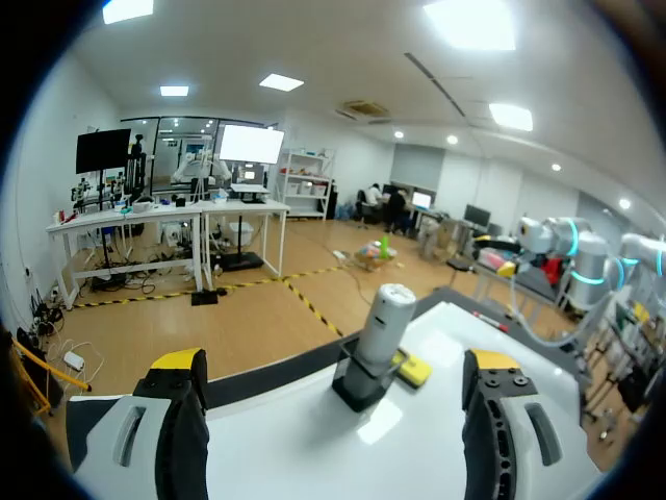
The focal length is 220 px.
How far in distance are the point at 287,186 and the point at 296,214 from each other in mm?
632

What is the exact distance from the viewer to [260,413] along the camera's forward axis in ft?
0.797

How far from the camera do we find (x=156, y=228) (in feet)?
8.076

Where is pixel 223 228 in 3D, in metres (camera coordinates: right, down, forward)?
(-1.620, -0.409, 2.797)

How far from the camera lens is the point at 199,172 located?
85.75 inches

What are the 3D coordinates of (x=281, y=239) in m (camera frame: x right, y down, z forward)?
(-0.529, -0.173, 2.010)

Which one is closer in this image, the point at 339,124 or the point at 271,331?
the point at 271,331

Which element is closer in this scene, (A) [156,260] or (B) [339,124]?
(A) [156,260]

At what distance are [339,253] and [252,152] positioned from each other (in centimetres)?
188.9

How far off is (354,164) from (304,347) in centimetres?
488.3

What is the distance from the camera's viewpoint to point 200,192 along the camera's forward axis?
2.237m

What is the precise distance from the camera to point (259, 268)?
2.348 metres

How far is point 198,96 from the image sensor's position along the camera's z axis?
2.937 meters

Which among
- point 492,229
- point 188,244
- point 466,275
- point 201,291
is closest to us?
point 201,291

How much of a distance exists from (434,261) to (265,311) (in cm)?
316.9

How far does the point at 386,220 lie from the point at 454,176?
6.466 feet

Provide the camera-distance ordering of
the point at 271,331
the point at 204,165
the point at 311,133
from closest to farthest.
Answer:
the point at 271,331, the point at 204,165, the point at 311,133

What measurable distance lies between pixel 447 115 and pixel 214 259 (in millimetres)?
4061

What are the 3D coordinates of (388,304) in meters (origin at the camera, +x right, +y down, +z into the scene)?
(0.054, 0.050, 0.229)

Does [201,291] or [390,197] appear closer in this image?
[201,291]

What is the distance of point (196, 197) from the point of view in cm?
224.6

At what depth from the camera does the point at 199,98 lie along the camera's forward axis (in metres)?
3.071

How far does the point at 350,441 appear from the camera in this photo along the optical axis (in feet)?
0.742
